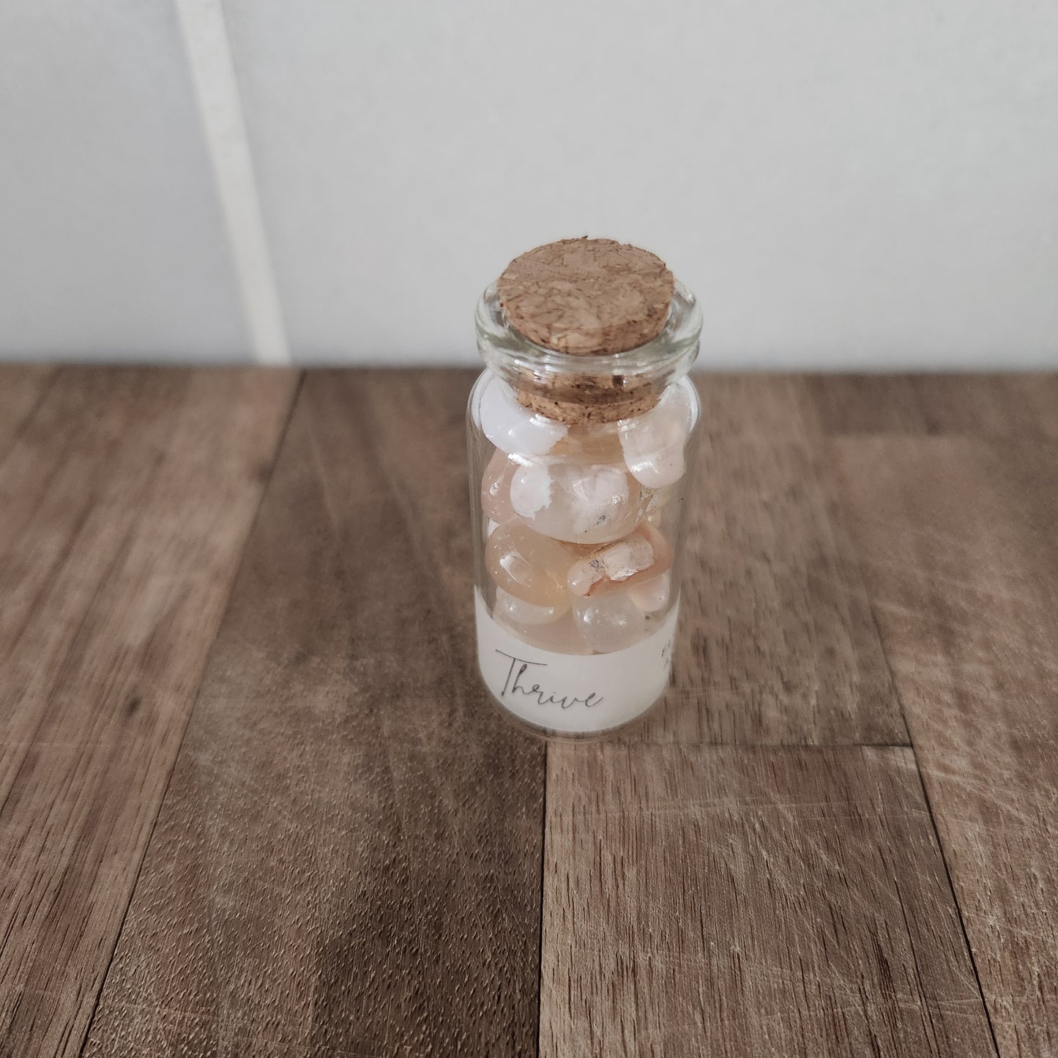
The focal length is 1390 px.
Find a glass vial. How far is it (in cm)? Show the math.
Position in the image: (582, 480)
Edge pixels: (570, 734), (591, 239)
Size in pixels = √((591 − 570)² + (734 − 239)²) = 495 px
Actual size ≈ 6.7 cm
Distance = focal length × actual size / size in pixels = 1390 × 6.7 / 495 = 18.8 cm
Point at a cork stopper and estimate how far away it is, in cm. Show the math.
Position in the image: (587, 323)
Edge pixels: (587, 238), (587, 422)
Size in pixels = 422 − 238 = 184 px
Actual size ≈ 2.4 cm
Distance = focal length × actual size / size in pixels = 1390 × 2.4 / 184 = 18.1 cm
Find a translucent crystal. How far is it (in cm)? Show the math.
Position in the image: (577, 499)
Edge pixels: (510, 490), (643, 509)
Size in pixels = √((643 − 510)² + (509 − 490)²) = 134 px
Actual size ≈ 1.8 cm
Distance = focal length × actual size / size in pixels = 1390 × 1.8 / 134 = 18.7 cm
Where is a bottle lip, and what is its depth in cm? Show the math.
Position in the image: (596, 364)
Edge pixels: (477, 343), (697, 343)
Size in pixels = 697 − 477 = 220 px
Actual size ≈ 2.8 cm
Distance = focal length × actual size / size in pixels = 1390 × 2.8 / 220 = 17.7 cm
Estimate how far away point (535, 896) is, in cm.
19.2
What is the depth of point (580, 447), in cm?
18.8
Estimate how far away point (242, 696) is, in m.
0.218
